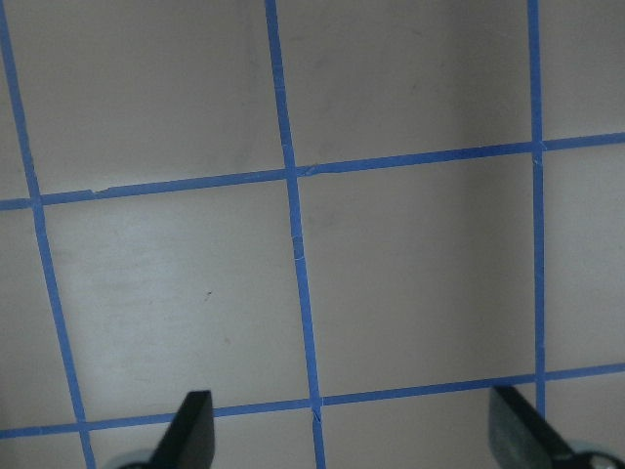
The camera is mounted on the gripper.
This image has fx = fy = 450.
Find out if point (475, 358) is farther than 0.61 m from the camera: No
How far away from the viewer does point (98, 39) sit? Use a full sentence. In camera coordinates, point (98, 39) has a depth of 0.414 m.
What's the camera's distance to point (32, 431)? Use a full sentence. The range from the camera to point (32, 431) is 0.477 m.
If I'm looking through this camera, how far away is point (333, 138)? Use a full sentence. Point (333, 138) is at a depth of 0.435 m.
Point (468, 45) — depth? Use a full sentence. The camera is separated from point (468, 45) by 0.423 m.
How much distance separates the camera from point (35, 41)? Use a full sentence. The distance from the camera to point (35, 41) comes out to 0.413 m.
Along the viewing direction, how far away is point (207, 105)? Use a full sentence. Relative to the camera, point (207, 105) sits at a depth of 0.427 m.
